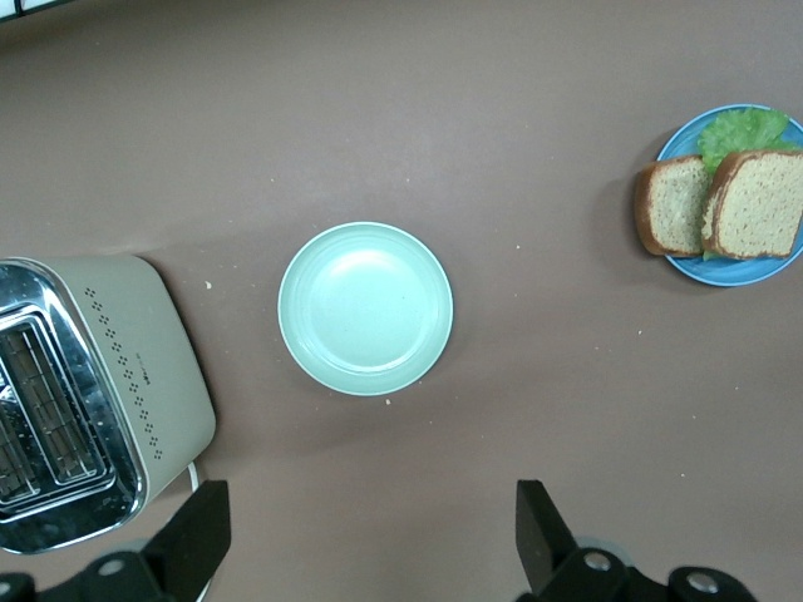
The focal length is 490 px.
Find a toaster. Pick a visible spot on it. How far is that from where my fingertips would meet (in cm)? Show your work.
Where the fingertips would meet: at (374, 490), depth ≈ 16.4 cm
Toaster: at (107, 414), depth ≈ 40.3 cm
Forward = object depth - fingertip depth = 40.3 - 16.4 = 23.9 cm
Right of the fingertips ≈ -23.9 cm
Down from the fingertips ≈ 2.8 cm
Straight-line distance = √(forward² + right² + down²) = √(23.9² + (-23.9)² + 2.8²) = 33.9 cm
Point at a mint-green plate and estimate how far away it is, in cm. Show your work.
Pixel: (364, 294)
Edge pixels: (279, 308), (452, 308)
Apparent size = 452 - 279 = 173 px
Actual size ≈ 19.6 cm
Distance from the camera = focal length × actual size / apparent size = 490 × 19.6 / 173 = 55.5 cm
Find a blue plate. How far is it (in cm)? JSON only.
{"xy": [720, 272], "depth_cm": 54.9}
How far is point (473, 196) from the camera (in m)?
0.56
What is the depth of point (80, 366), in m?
0.40
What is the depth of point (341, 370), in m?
0.57
